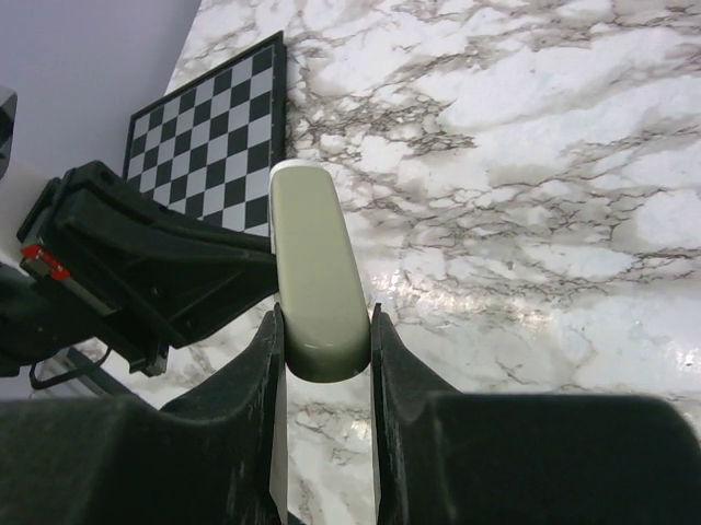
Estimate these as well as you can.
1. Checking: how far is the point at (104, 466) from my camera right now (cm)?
3.5 centimeters
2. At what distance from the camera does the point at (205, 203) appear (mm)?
540 millimeters
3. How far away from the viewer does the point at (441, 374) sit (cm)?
35.8 centimeters
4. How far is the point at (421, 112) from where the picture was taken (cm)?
43.4 centimeters
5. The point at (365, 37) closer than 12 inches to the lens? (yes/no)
No
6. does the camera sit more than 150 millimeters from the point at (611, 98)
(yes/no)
Yes
